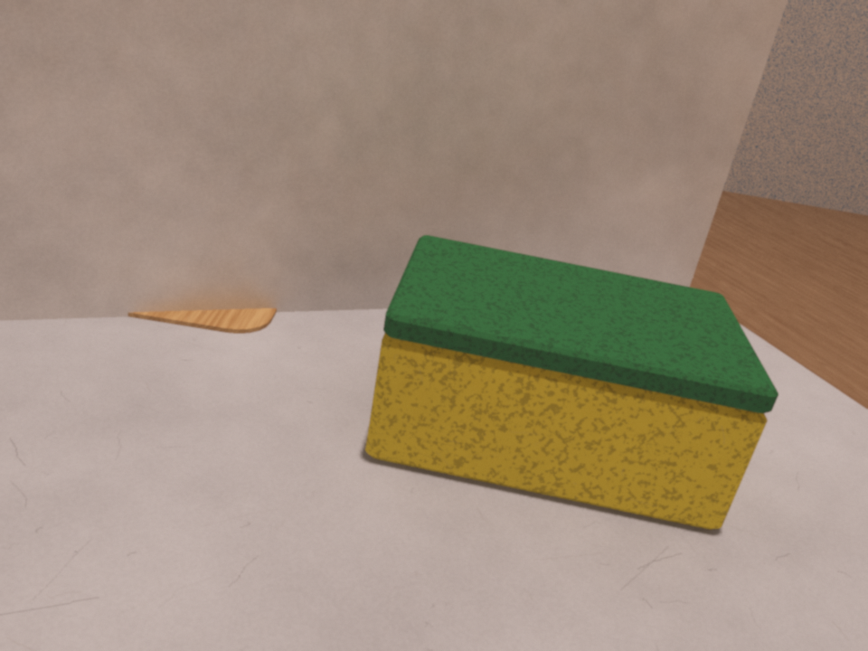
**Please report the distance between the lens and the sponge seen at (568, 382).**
17.0 centimetres

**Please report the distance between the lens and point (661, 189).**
28.6 centimetres

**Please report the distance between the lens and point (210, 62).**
20.5 centimetres

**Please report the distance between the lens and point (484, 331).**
16.8 centimetres

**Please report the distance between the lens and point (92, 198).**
21.0 centimetres

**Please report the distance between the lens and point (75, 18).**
18.9 centimetres

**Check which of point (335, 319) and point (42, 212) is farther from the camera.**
point (335, 319)

